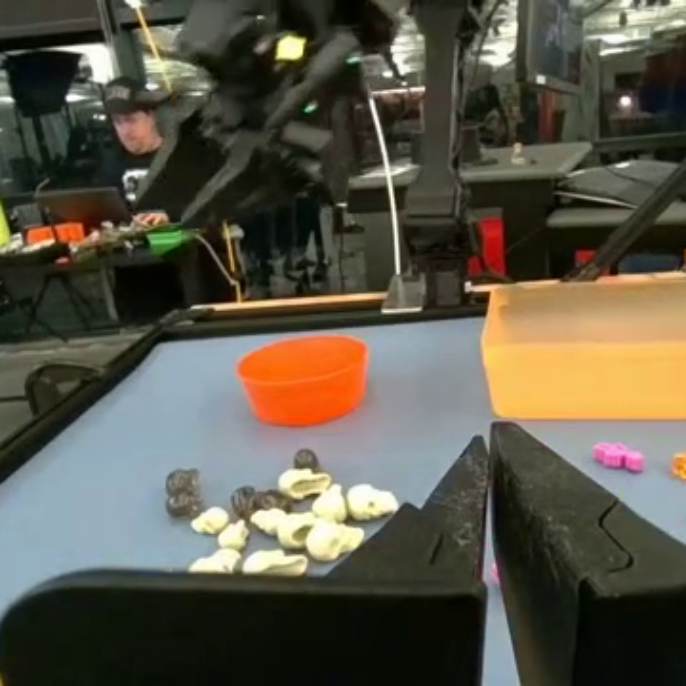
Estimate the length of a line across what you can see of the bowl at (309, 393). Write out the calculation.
Physical span ≈ 10.2 cm
Opposite edges: (245, 388), (364, 373)
Span in pixels = √((364 - 245)² + (388 - 373)²) = 120 px
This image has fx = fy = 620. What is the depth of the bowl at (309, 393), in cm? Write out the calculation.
Distance = focal length × physical span / span in pixels = 620 × 10.2 / 120 = 52.7 cm
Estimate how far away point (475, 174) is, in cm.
107.1
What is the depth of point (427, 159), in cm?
70.5
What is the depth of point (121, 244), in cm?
207.8
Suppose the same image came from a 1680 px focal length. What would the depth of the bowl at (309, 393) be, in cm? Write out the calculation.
Distance = focal length × physical span / span in pixels = 1680 × 10.2 / 120 = 142.8 cm
